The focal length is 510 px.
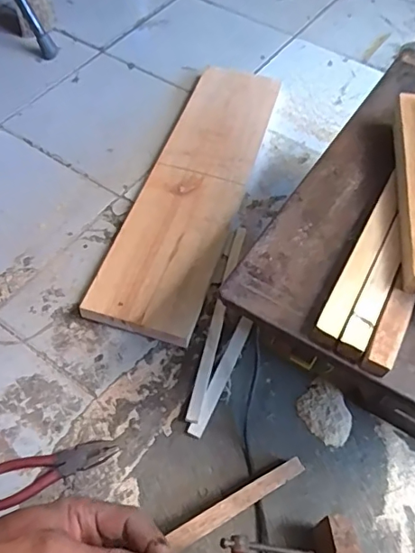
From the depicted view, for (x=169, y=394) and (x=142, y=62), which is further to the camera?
(x=142, y=62)

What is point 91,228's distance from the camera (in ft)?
2.68

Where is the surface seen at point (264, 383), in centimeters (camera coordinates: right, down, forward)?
(7.6, 14.8, 69.6)

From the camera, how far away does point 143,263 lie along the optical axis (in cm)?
73.9

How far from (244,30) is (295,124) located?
1.081ft

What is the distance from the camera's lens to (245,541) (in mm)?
456

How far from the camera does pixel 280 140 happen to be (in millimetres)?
963

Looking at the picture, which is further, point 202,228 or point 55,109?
point 55,109

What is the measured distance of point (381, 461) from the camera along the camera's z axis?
0.64 m

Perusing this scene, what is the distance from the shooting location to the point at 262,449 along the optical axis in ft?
2.11

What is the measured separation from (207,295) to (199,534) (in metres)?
0.34

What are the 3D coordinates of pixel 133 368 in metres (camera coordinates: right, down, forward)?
(-0.104, 0.128, 0.686)

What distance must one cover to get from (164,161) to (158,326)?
32.3 centimetres

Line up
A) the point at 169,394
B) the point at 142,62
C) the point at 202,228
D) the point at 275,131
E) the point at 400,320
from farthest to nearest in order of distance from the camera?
the point at 142,62
the point at 275,131
the point at 202,228
the point at 169,394
the point at 400,320

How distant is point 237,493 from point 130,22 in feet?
3.37

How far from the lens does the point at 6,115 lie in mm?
951

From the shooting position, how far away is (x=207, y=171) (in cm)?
87.0

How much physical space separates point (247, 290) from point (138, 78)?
72.4 centimetres

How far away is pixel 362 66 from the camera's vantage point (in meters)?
1.10

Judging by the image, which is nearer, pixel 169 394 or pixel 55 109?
pixel 169 394

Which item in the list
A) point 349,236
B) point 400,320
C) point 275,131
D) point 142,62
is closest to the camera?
point 400,320

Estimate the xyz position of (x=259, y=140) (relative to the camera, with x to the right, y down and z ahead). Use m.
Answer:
(0.088, -0.239, 0.925)

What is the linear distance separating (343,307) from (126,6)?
1.02 m
